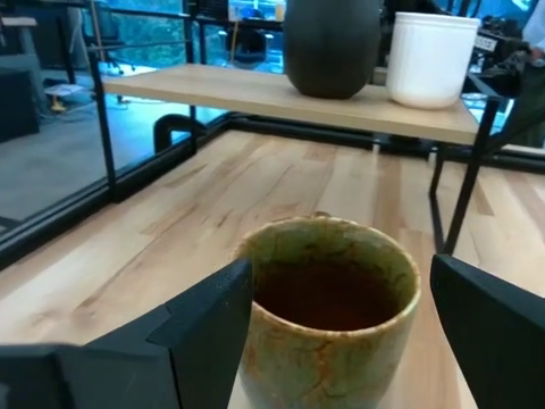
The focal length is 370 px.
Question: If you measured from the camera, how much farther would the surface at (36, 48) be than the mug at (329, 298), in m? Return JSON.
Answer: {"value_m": 3.26}

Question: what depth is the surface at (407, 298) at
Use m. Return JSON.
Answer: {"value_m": 0.19}

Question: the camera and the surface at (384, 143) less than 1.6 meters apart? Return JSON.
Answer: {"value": true}

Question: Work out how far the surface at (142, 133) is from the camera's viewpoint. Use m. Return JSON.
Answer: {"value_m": 3.19}

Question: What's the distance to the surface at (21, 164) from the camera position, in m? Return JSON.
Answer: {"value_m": 2.59}

